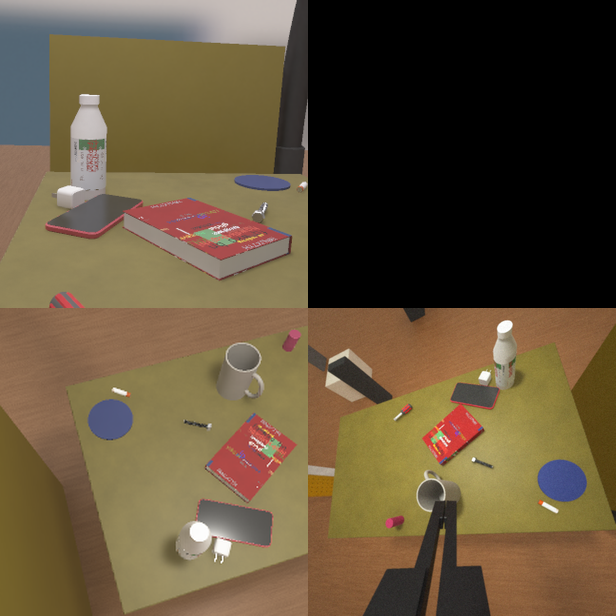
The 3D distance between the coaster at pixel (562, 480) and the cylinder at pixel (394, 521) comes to 18.5 inches.
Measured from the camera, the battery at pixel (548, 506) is 13.1 inches away.
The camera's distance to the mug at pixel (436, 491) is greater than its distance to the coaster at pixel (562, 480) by 3.0 inches.
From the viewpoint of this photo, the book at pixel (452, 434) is 17.0 inches away.
